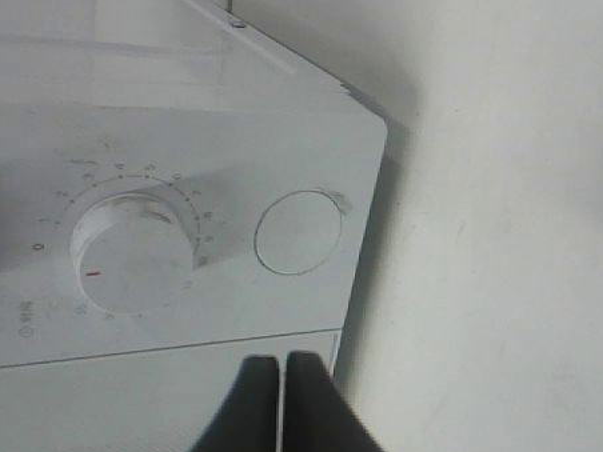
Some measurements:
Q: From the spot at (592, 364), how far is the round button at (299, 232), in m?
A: 0.108 meters
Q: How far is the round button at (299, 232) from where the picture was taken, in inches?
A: It's about 9.8 inches away.
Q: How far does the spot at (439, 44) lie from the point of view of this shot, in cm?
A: About 24.5 centimeters.
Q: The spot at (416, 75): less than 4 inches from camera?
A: No.
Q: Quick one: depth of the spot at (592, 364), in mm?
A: Depth: 184 millimeters.
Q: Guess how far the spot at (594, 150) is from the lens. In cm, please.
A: The depth is 18.3 centimeters.
